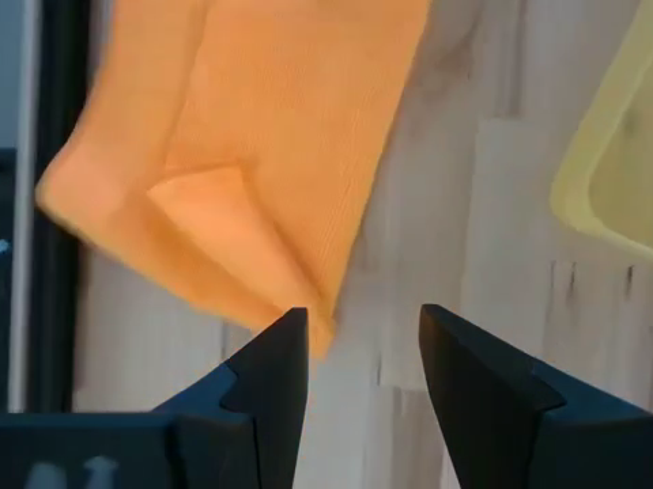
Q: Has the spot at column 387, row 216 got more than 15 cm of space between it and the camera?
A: Yes.
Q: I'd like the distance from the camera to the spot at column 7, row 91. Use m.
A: 1.216 m.
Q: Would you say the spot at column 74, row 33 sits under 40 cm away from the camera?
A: Yes.
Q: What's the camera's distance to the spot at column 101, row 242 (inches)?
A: 9.3 in.
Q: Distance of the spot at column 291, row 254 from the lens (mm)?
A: 238 mm.
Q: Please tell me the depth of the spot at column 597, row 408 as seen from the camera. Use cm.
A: 5.9 cm.
